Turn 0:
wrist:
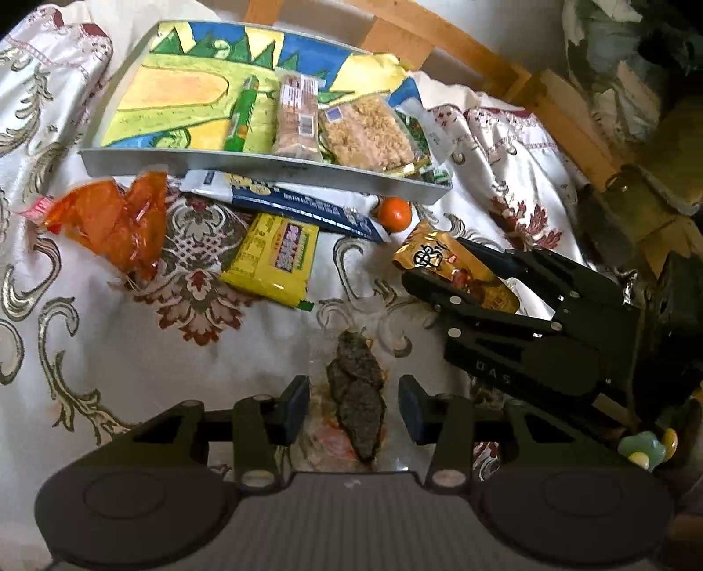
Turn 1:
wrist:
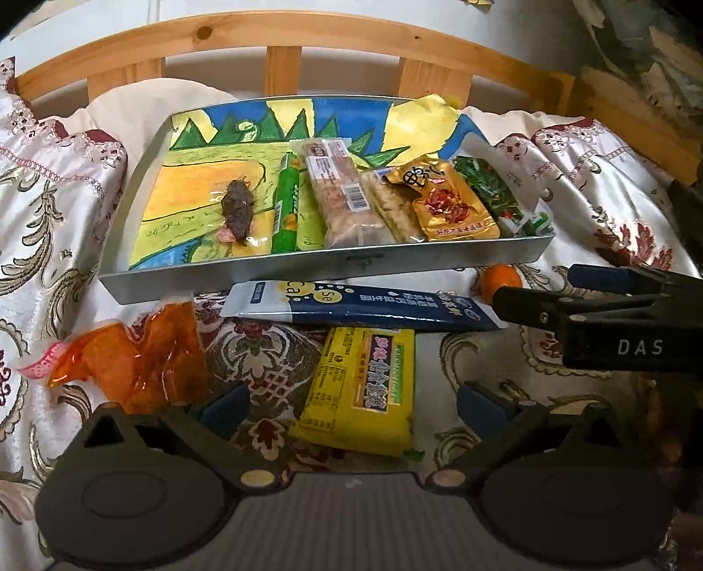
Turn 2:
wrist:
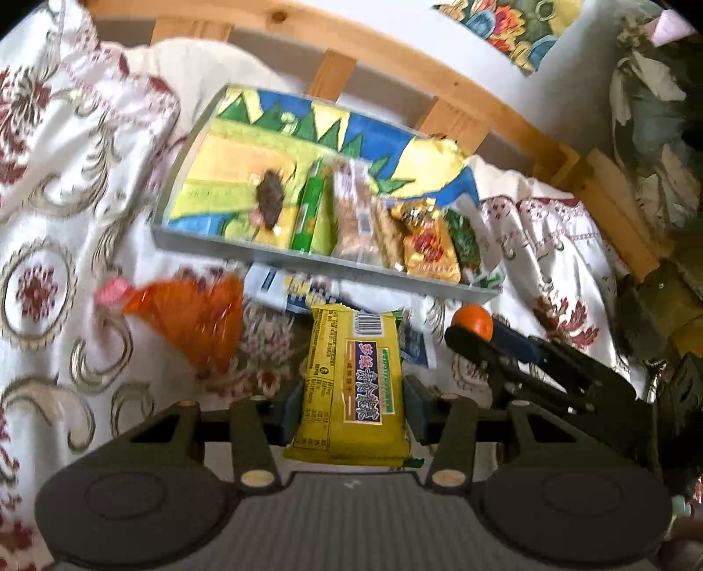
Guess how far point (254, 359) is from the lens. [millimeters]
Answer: 226 millimetres
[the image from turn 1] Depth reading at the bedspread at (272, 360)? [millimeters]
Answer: 173 millimetres
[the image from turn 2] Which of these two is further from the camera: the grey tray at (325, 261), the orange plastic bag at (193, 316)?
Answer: the grey tray
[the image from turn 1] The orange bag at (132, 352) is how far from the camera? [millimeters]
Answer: 114 millimetres
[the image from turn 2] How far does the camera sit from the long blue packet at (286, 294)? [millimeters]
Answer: 251 millimetres
